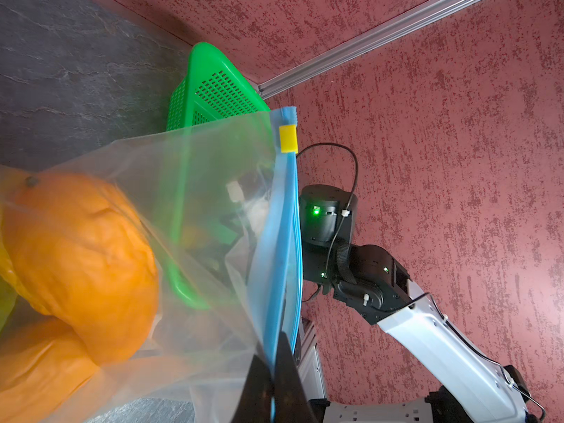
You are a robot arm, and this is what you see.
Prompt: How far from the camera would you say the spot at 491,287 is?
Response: 58.8cm

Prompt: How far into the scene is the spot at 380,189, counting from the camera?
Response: 66.4cm

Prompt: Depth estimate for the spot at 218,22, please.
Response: 43.5cm

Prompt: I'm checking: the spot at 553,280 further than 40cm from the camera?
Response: yes

